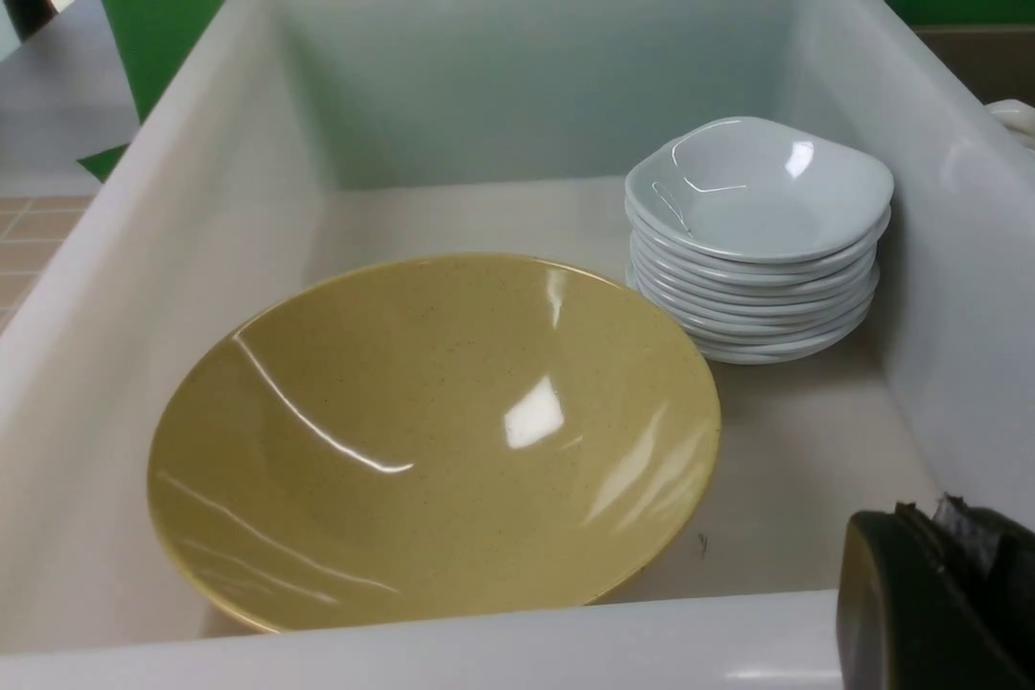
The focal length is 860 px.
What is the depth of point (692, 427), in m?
0.349
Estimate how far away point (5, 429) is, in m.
0.256
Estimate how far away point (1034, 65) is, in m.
0.640
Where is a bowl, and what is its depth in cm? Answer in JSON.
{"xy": [436, 441], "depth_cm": 41.3}
